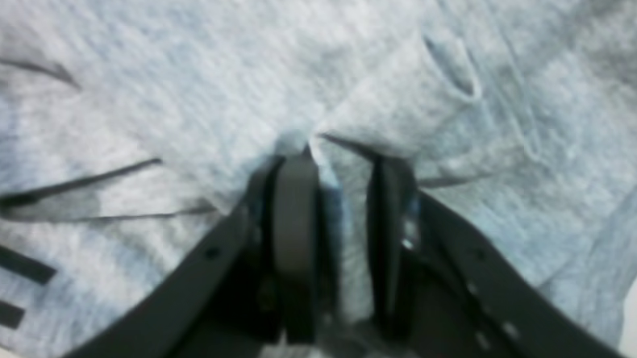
Okay, point (530, 312) versus the shirt near (192, 68): which one's closer to the camera?
[A] point (530, 312)
[B] the shirt near (192, 68)
A
What is the true 3D distance from the shirt near (192, 68) to point (35, 109)?
[A] 3 cm
[B] 12 cm
[C] 4 cm
[D] 7 cm
C
Please identify which of point (435, 238) and point (607, 144) is nearest the camera.
[A] point (607, 144)
[B] point (435, 238)
B
How far away does point (52, 210) sit from the point where this was shot?
[A] 49 cm
[B] 25 cm
[C] 13 cm
C
Quick one: depth of point (35, 109)?
[A] 20 cm
[B] 13 cm
[C] 8 cm
[D] 5 cm
B
How far are point (435, 238) and point (52, 210) from each other?
[A] 6 cm
[B] 10 cm
B
point (27, 49) further than 5.3 cm from cam
[A] No
[B] Yes
B
